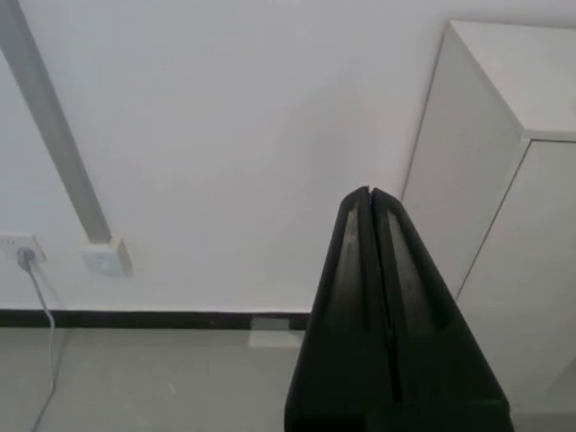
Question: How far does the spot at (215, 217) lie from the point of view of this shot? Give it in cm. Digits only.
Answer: 77.6

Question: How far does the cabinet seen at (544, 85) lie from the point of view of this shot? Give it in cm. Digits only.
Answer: 37.9

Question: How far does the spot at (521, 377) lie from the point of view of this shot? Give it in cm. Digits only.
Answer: 64.4

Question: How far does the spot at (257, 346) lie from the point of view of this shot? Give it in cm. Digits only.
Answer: 98.5

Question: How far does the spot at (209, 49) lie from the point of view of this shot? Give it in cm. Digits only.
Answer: 57.0

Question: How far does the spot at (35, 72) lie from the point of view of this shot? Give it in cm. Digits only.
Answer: 59.3

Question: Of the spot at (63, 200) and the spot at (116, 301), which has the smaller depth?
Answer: spot at (63, 200)

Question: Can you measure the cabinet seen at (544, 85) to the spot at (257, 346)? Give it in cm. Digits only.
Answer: 80.7

